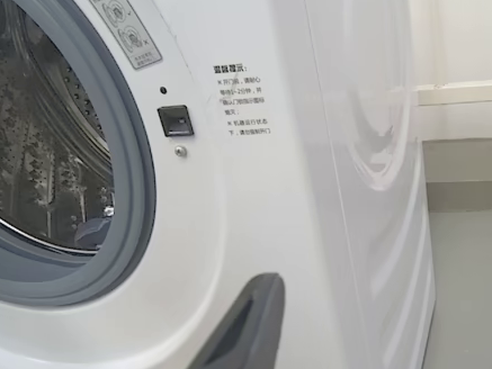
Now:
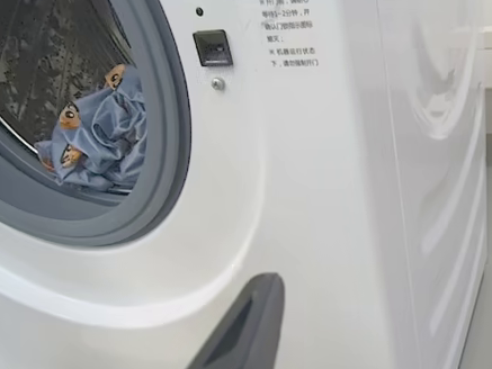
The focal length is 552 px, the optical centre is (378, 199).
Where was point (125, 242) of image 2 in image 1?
[90, 300]
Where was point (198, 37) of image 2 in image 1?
[162, 112]
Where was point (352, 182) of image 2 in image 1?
[303, 232]
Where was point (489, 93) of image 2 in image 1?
[426, 146]
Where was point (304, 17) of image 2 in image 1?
[257, 94]
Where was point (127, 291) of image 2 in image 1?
[92, 349]
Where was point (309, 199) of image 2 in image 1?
[265, 249]
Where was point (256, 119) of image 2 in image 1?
[215, 181]
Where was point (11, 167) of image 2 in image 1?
out of view
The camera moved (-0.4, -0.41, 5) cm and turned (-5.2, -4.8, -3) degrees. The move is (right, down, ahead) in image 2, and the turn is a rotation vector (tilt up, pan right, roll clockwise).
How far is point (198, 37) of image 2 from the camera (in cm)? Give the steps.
In image 1: (162, 112)
Lens distortion: small
Corrected for the turn = (162, 112) rotated by (5.2, 4.8, 3) degrees = (216, 53)
Shift in x = 216 - 198 = 18 px
Pixels from centre = 216 - 378 = -162 px
Depth = (focal length · move right - pixels from centre · move ahead) / shift = (552 · (-0.4) - (-162) · 5) / 18 = (-220.8 - (-810)) / 18 = 589.2 / 18 = 32.7 cm
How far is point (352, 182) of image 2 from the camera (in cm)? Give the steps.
In image 1: (303, 232)
Lens distortion: small
Corrected for the turn = (303, 232) rotated by (5.2, 4.8, 3) degrees = (349, 179)
Shift in x = 349 - 352 = -3 px, too small to triangulate
Depth by eye ≈ 33.0 cm
